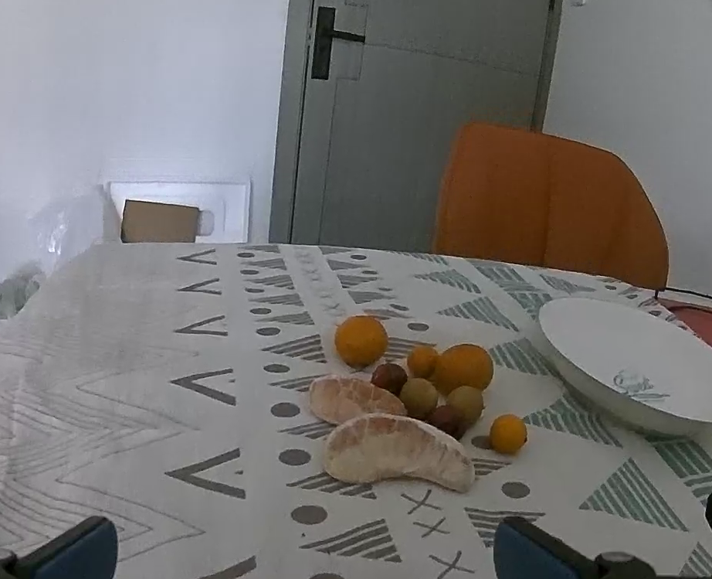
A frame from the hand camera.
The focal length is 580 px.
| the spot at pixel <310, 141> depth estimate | 6 ft |
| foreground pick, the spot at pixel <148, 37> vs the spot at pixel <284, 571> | the spot at pixel <284, 571> |
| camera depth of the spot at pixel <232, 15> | 5 ft |
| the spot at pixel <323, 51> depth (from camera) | 5 ft |
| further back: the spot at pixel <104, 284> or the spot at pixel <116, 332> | the spot at pixel <104, 284> |
